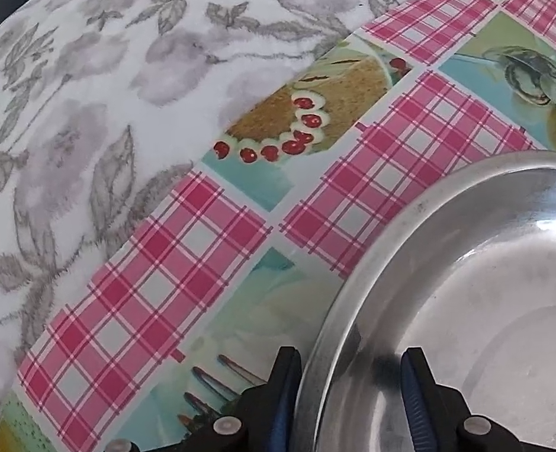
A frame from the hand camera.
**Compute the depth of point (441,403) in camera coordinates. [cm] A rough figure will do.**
8 cm

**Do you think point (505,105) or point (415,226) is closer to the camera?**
point (415,226)

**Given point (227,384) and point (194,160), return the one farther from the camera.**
point (194,160)

